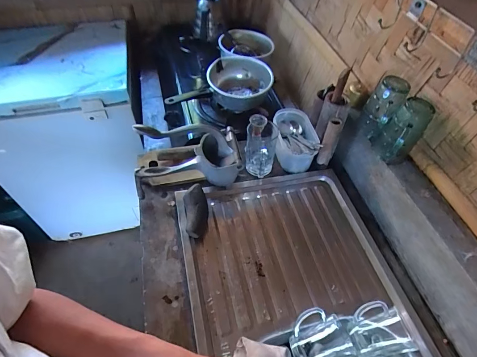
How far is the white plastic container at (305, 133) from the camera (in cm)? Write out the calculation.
Endpoints: (294, 108), (294, 173)
True size ≈ 17.2 cm
Size in the image = 173 − 108 = 65 px
Focal length ≈ 300 px
Depth = focal length × true size ÷ size in the image = 300 × 17.2 ÷ 65 = 79.4 cm
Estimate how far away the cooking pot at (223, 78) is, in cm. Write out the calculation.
Endpoints: (164, 101), (273, 74)
True size ≈ 34.3 cm
Size in the image = √((273 − 164)² + (101 − 74)²) = 112 px
Depth = focal length × true size ÷ size in the image = 300 × 34.3 ÷ 112 = 91.9 cm
